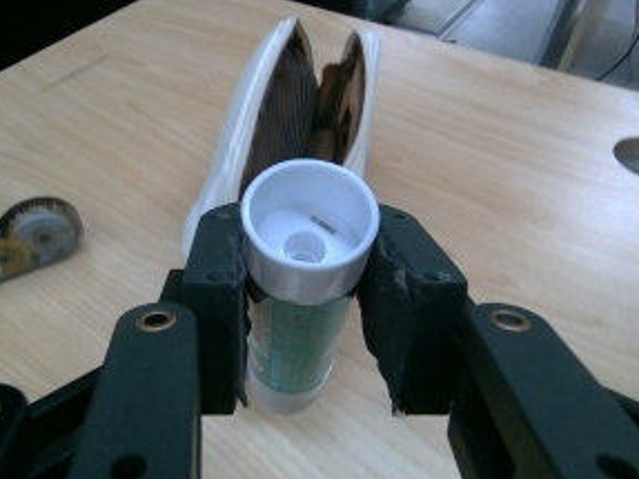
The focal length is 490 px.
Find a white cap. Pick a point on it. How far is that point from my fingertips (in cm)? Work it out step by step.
Where the fingertips would meet: pixel (302, 241), depth ≈ 11.2 cm
White cap: pixel (308, 201), depth ≈ 10.4 cm
Forward = object depth − fingertip depth = 10.4 − 11.2 = -0.8 cm
Right of the fingertips ≈ 0.1 cm
Down from the fingertips ≈ -0.9 cm
Total distance = √(forward² + right² + down²) = √((-0.8)² + 0.1² + (-0.9)²) = 1.2 cm
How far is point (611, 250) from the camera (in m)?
0.295
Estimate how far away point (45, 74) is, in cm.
48.8
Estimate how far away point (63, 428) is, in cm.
6.4
